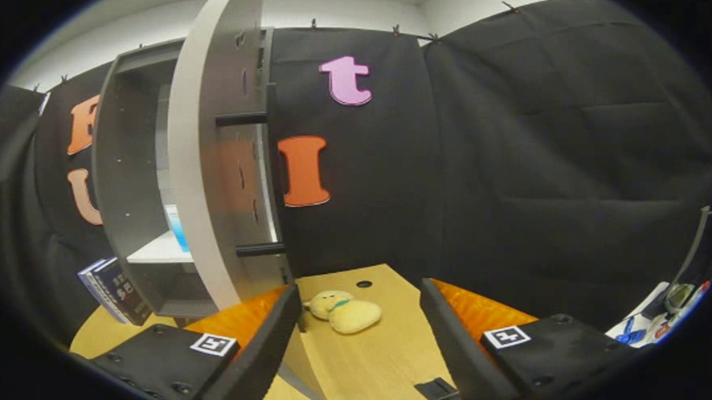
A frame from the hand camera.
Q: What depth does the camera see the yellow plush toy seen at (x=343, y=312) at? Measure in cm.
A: 67.1 cm
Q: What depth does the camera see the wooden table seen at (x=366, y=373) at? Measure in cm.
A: 46.3 cm
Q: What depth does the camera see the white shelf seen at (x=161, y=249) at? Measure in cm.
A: 54.9 cm
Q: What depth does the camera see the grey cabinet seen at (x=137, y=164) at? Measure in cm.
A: 54.4 cm
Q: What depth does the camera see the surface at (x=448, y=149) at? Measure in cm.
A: 111.5 cm
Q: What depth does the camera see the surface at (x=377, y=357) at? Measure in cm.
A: 51.5 cm
